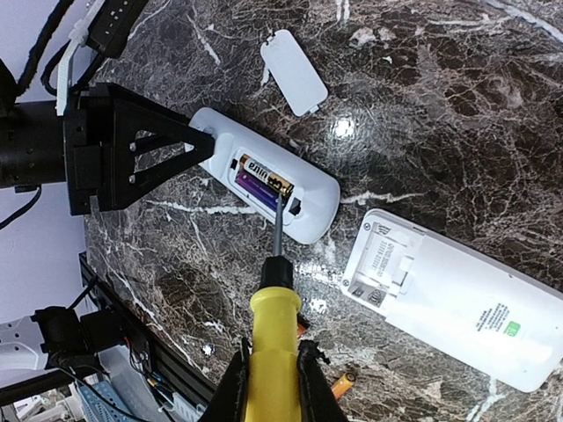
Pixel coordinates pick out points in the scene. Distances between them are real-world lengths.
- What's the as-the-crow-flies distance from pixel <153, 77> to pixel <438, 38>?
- 28.0 centimeters
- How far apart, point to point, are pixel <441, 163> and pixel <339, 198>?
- 6.3 centimeters
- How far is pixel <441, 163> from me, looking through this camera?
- 13.9 centimeters
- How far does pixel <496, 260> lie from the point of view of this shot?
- 12.5 centimeters
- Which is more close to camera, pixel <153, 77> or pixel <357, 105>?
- Pixel <357, 105>
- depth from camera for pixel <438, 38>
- 12.7 centimeters
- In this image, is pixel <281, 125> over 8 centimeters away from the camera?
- Yes
